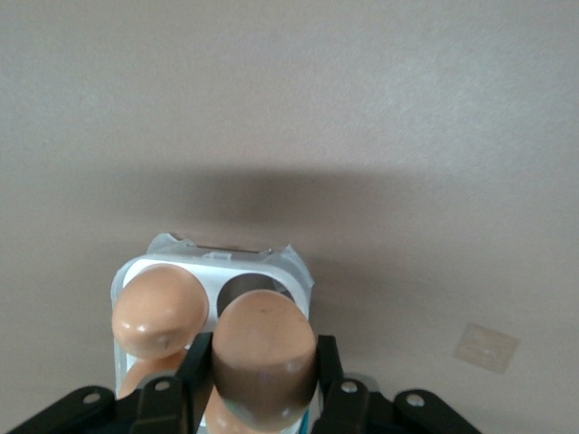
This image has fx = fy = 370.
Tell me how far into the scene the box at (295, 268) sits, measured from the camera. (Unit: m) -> approximately 0.196 m
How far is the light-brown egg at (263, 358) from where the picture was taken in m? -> approximately 0.129 m
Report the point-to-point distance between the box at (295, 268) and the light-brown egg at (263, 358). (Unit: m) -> approximately 0.072 m
